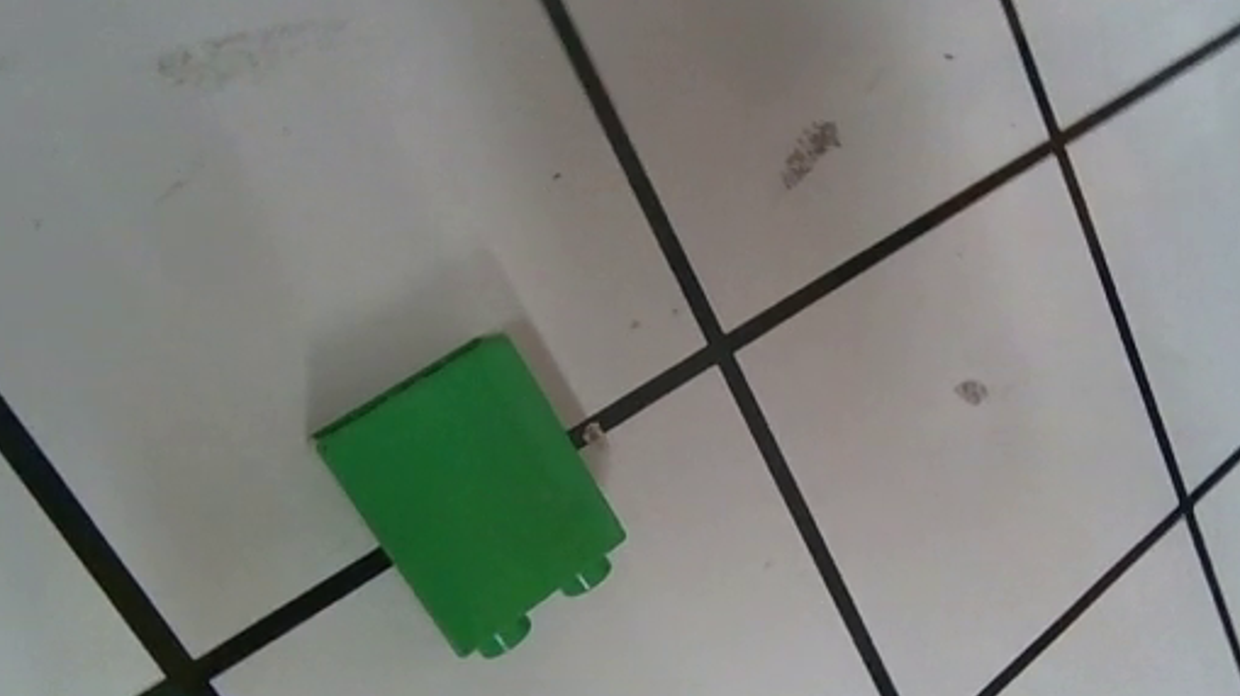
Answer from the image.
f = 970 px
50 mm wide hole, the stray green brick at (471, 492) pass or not yes
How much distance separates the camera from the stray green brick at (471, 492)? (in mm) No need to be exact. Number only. 143
